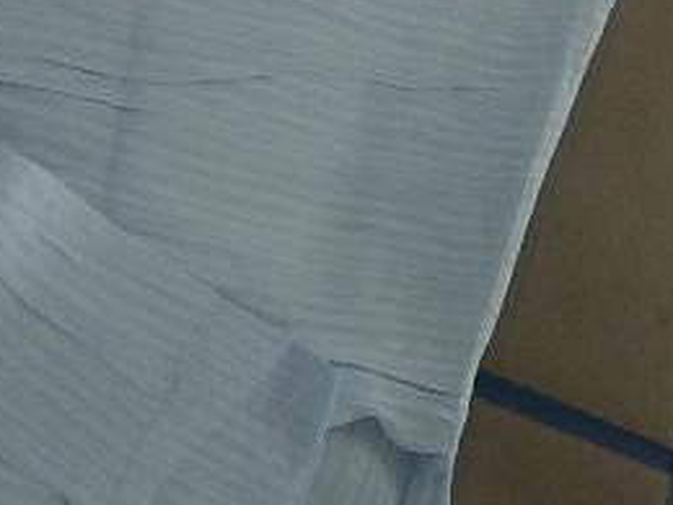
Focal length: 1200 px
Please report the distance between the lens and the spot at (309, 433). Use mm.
Its depth is about 376 millimetres.
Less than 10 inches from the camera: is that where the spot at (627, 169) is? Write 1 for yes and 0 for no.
0
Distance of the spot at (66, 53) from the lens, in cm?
Estimated at 34.0 centimetres.
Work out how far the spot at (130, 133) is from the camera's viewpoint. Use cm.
Looks like 35.1 centimetres.
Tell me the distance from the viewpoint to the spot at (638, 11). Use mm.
It's 467 millimetres away.
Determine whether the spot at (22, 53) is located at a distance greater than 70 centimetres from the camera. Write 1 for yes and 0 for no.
0
